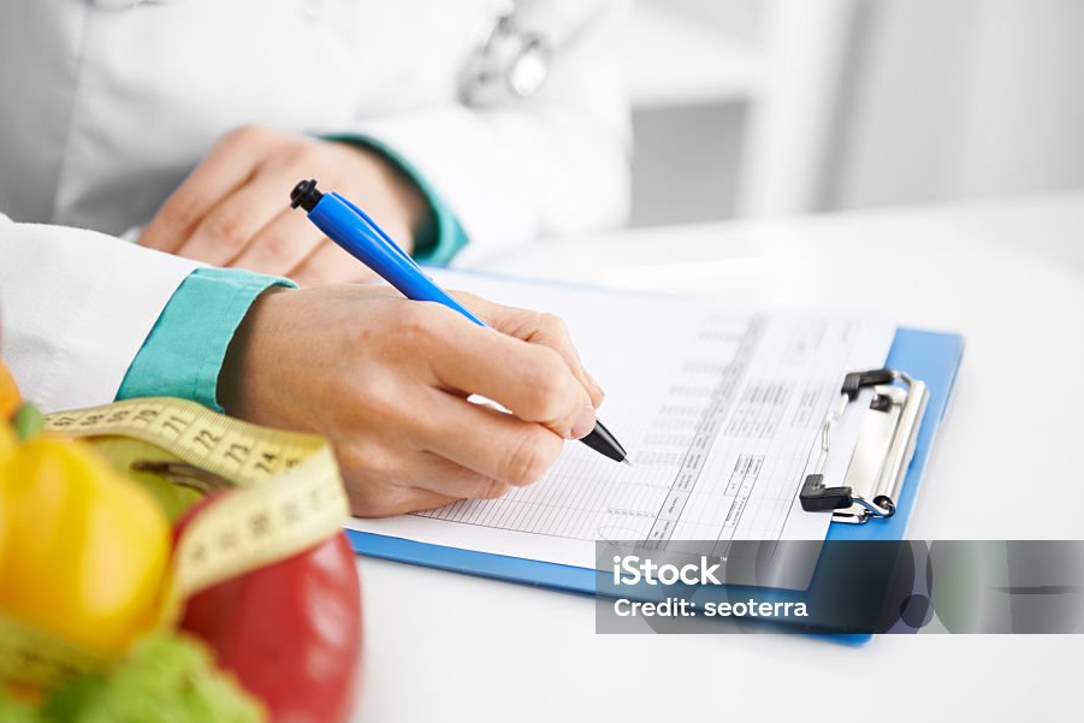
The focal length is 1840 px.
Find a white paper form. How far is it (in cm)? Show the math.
Position in the image: (673, 427)
Edge pixels: (355, 527), (887, 350)
Apparent size = √((887 - 355)² + (527 - 350)²) = 561 px
Physical size ≈ 19.5 cm
Depth = focal length · physical size / apparent size = 1840 · 19.5 / 561 = 64.0 cm
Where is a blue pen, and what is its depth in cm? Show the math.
Position in the image: (398, 268)
Edge pixels: (297, 185), (627, 461)
Apparent size = √((627 - 297)² + (461 - 185)²) = 430 px
Physical size ≈ 14.2 cm
Depth = focal length · physical size / apparent size = 1840 · 14.2 / 430 = 60.8 cm
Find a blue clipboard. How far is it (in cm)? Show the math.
Position in the image: (560, 576)
Edge pixels: (357, 552), (943, 409)
Apparent size = √((943 - 357)² + (552 - 409)²) = 603 px
Physical size ≈ 19.2 cm
Depth = focal length · physical size / apparent size = 1840 · 19.2 / 603 = 58.6 cm
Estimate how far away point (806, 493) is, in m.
0.58
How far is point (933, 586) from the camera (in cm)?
56.6
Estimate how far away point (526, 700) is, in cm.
51.8
